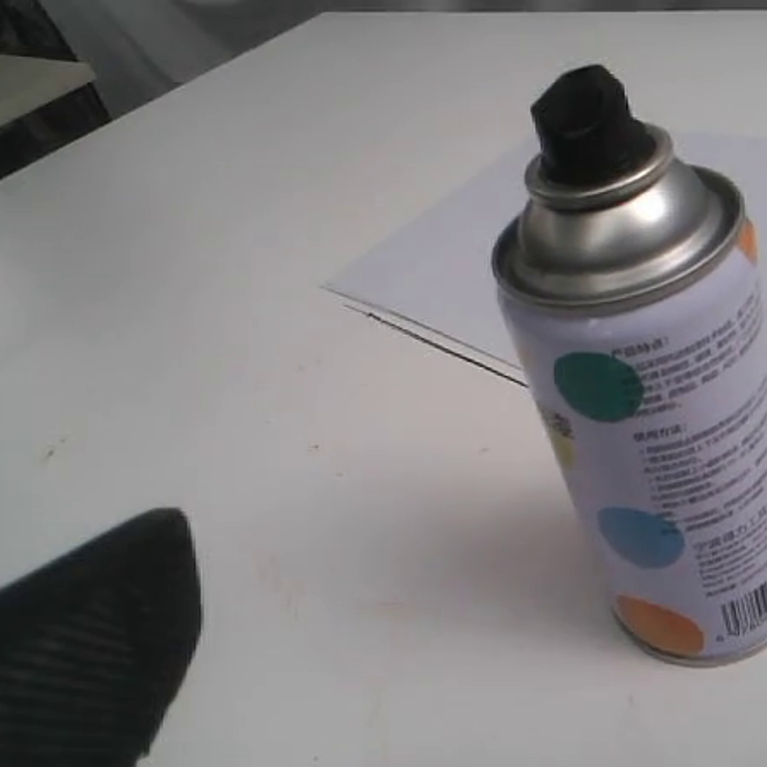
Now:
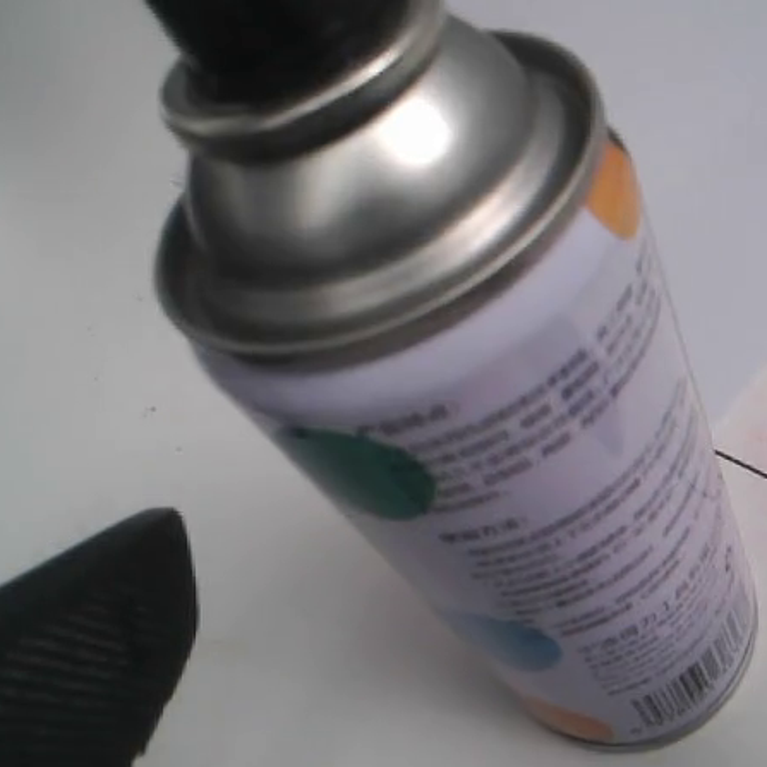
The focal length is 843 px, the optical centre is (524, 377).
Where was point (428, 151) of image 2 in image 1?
[654, 216]
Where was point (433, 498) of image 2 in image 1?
[639, 404]
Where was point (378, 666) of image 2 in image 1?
[515, 617]
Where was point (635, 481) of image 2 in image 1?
[745, 416]
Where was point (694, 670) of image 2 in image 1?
[763, 588]
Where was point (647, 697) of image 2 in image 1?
[732, 604]
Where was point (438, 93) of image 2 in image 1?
[662, 191]
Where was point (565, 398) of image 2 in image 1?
[718, 348]
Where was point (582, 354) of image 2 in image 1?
[729, 323]
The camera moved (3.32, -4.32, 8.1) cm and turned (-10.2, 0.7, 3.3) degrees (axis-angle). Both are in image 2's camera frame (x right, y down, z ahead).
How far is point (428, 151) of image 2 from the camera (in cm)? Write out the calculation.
Match in image 1: (654, 216)
Lens distortion: small
Without the rotation = (654, 216) rotated by (10.2, -0.7, -3.3) degrees = (636, 46)
Parallax in x = 636 - 428 = 208 px
Pixels from centre = 636 - 524 = 112 px
Depth = (focal length · move right - pixels from centre · move ahead) / parallax = (843 · 3.32 - 112 · 8.1) / 208 = (2798.76 - 907.2) / 208 = 1891.56 / 208 = 9.1 cm
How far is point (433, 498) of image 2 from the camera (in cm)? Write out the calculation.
Match in image 1: (639, 404)
Lens distortion: small
Without the rotation = (639, 404) rotated by (10.2, -0.7, -3.3) degrees = (627, 247)
Parallax in y = 247 - 498 = -251 px
Pixels from centre = 247 - 377 = -130 px
Depth = (focal length · move down - pixels from centre · move ahead) / parallax = (843 · (-4.32) - (-130) · 8.1) / (-251) = (-3641.76 - (-1053)) / (-251) = -2588.76 / (-251) = 10.3 cm
